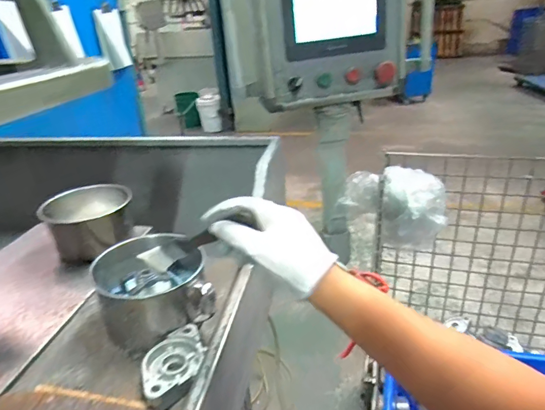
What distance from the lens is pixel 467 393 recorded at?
339 mm

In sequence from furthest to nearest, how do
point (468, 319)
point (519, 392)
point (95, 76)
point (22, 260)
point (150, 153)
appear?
1. point (468, 319)
2. point (150, 153)
3. point (22, 260)
4. point (95, 76)
5. point (519, 392)

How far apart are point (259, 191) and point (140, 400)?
0.349m

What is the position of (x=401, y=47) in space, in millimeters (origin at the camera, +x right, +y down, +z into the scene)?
(248, -302, 776)

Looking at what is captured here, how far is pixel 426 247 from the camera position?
1192 mm

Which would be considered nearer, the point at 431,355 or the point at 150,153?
the point at 431,355

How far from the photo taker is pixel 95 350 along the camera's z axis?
489 millimetres

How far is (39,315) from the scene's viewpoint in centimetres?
57.1

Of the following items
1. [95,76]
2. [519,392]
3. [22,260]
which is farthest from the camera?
[22,260]

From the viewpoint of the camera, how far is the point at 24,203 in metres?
1.178

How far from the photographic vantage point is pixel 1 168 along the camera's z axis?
1.128 m

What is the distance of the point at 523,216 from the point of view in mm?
1072

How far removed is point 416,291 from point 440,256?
141 millimetres

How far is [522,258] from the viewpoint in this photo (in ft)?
3.727

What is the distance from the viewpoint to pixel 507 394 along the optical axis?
327 millimetres

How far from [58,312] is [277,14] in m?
0.603

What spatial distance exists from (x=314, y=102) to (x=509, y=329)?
992mm

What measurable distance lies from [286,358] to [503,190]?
93.9 cm

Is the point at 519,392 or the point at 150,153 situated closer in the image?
the point at 519,392

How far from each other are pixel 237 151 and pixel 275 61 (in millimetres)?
195

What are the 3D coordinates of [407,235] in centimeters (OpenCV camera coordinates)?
(28.3, 6.3, 84.7)

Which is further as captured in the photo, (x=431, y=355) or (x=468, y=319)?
(x=468, y=319)

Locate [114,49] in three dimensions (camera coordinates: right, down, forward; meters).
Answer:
(-0.846, -0.830, 2.160)
